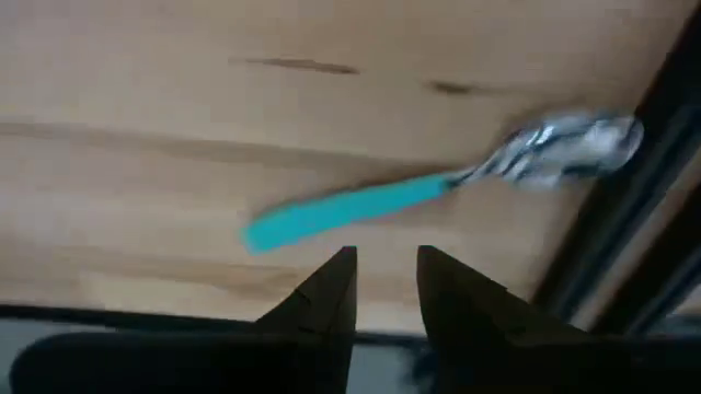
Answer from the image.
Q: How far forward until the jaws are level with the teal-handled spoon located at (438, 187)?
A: roughly 8.1 centimetres
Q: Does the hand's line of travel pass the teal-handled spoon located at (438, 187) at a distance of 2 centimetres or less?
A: no
